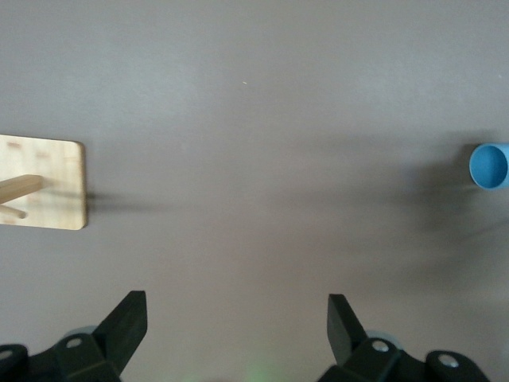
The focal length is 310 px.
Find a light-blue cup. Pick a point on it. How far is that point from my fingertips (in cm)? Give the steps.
Where the fingertips would meet: at (237, 311), depth ≈ 16.4 cm
Light-blue cup: at (488, 158), depth ≈ 53.0 cm
Ahead = object depth − fingertip depth = 53.0 − 16.4 = 36.6 cm
Right of the fingertips ≈ 41.2 cm
Down from the fingertips ≈ -12.4 cm
Straight-line distance = √(ahead² + right² + down²) = √(36.6² + 41.2² + (-12.4)²) = 56.5 cm
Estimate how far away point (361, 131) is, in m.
0.54
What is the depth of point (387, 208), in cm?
57.2
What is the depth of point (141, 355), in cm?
64.0
